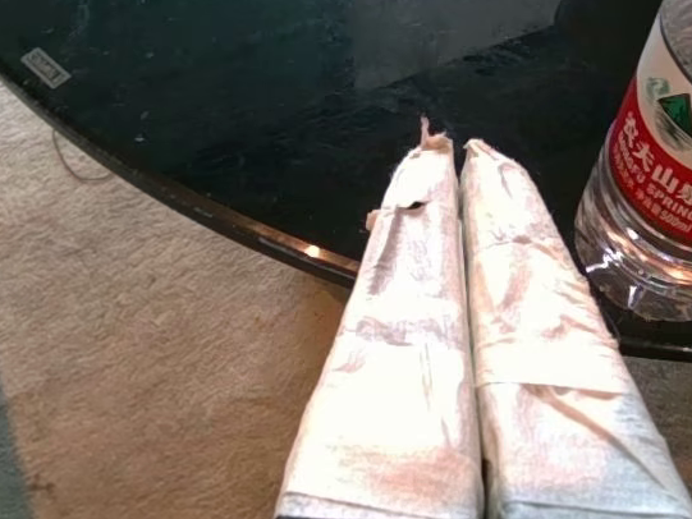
I'd like the distance from the camera to pixel 637,226.
A: 9.9 inches
B: 5.0 inches
Answer: A
Between pixel 296,361 and pixel 195,41, which is further from where the shot was taken?
A: pixel 296,361
B: pixel 195,41
Answer: A
Now find how far pixel 637,226 is from pixel 283,165.
A: 5.7 inches
B: 11.6 inches
Answer: A
how far pixel 195,41 from pixel 177,184
A: 1.4 inches
B: 3.0 inches
C: 0.7 inches
Answer: B
pixel 645,141 vs pixel 177,184, which is further away
A: pixel 177,184
B: pixel 645,141
Answer: A
